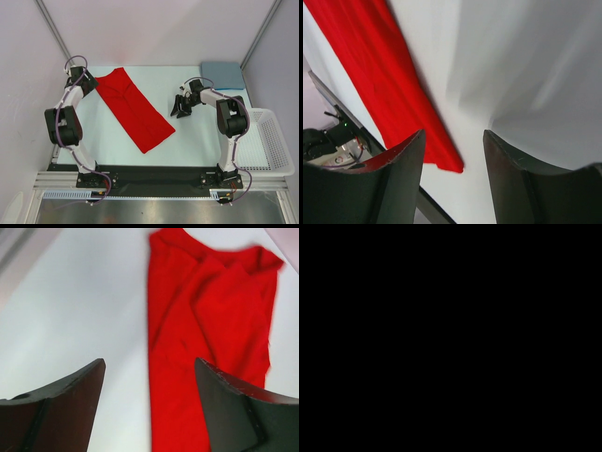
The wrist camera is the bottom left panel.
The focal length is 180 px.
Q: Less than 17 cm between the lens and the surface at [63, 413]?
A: yes
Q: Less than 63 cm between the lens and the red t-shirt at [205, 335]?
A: yes
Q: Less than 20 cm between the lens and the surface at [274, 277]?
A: no
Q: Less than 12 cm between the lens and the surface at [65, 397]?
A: yes
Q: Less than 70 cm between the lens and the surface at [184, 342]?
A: yes
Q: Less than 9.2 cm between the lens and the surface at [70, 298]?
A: no
